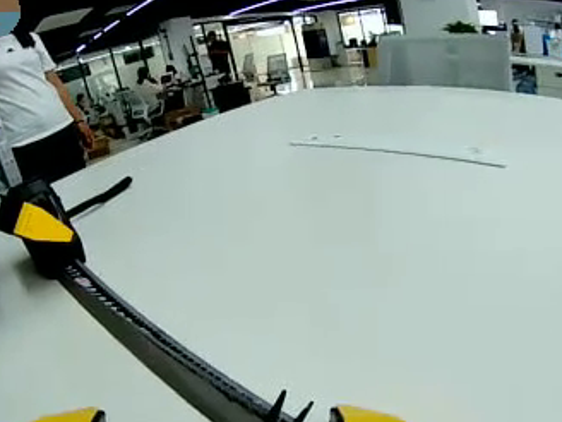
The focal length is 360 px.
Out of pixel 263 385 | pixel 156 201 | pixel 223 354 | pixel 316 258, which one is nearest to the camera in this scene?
pixel 263 385

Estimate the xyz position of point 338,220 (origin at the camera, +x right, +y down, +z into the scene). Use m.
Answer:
(0.045, 0.007, 0.281)

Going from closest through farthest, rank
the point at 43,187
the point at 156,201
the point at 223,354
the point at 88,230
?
the point at 223,354
the point at 43,187
the point at 88,230
the point at 156,201

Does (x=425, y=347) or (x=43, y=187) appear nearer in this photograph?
(x=425, y=347)

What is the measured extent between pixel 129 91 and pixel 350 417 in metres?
5.749

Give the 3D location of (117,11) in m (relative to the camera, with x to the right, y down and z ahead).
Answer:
(-2.460, -3.296, 4.757)

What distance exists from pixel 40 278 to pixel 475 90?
38.41 inches

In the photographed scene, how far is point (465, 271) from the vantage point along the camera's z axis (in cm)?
19.7

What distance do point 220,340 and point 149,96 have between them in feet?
18.100

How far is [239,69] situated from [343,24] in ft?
6.309

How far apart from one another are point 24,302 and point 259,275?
196 millimetres

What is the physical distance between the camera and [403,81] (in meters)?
1.007

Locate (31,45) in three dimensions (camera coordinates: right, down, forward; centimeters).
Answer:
(-98.7, -72.2, 112.3)

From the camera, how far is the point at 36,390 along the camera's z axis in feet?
0.489

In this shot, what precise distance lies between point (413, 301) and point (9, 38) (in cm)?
160.2

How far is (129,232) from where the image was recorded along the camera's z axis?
32.7 centimetres

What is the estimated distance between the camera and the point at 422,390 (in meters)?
0.132

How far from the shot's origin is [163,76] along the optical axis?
516.8 cm

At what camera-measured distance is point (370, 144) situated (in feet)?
1.478

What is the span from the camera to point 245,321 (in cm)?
19.0

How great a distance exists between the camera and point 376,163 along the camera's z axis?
390mm

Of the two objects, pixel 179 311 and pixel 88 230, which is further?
pixel 88 230

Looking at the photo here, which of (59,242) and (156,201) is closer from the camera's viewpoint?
(59,242)
